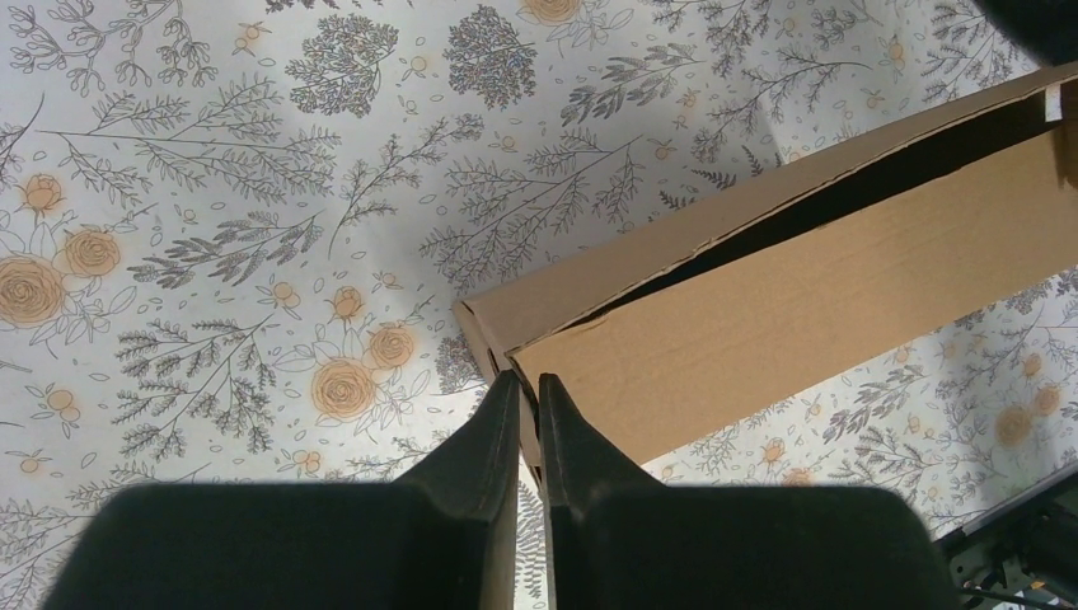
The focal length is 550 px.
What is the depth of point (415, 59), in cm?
33.8
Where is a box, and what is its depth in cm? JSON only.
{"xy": [698, 318], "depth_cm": 19.4}
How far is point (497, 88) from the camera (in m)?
0.351
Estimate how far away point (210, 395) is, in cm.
33.4
